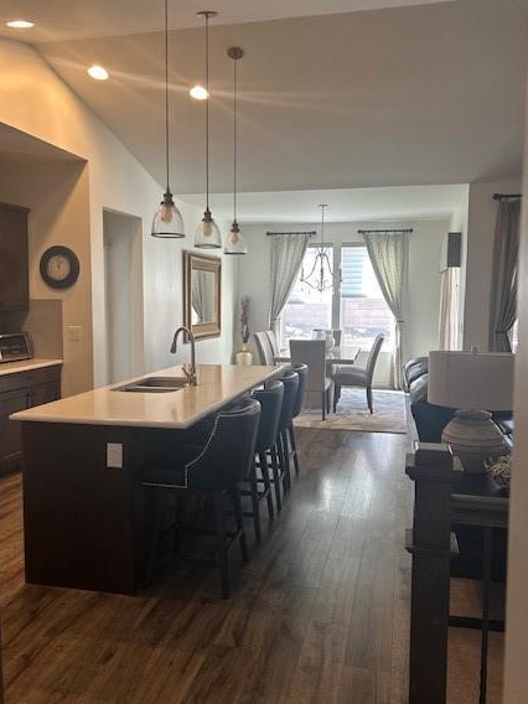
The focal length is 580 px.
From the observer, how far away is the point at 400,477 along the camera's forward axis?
4810 mm

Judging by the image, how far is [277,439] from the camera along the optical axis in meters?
4.28

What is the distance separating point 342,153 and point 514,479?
5250 mm

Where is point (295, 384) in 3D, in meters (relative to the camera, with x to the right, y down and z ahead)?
(0.23, 0.24, 4.27)

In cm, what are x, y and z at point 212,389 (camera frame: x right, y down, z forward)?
(-34, 25, 380)

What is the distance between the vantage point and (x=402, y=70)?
4496 millimetres

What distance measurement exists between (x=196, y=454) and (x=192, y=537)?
0.75 metres

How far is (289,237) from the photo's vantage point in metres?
10.3

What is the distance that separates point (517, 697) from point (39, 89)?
16.5 ft

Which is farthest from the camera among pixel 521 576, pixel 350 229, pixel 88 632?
pixel 350 229

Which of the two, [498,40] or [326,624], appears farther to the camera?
[498,40]

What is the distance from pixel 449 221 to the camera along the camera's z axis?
9.42 meters

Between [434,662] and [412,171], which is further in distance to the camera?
[412,171]

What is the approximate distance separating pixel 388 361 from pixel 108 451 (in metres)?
7.81

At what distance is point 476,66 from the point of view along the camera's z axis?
14.4ft

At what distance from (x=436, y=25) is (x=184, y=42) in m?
1.86

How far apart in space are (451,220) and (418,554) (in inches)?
322

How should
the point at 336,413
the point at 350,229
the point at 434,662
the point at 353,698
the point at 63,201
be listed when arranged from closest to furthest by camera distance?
the point at 434,662 → the point at 353,698 → the point at 63,201 → the point at 336,413 → the point at 350,229

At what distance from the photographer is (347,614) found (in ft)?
8.90

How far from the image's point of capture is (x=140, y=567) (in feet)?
9.50

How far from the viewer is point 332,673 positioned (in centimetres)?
228

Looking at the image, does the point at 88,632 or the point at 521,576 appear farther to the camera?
the point at 88,632

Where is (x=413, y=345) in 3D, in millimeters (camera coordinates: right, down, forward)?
(2539, -117, 9864)
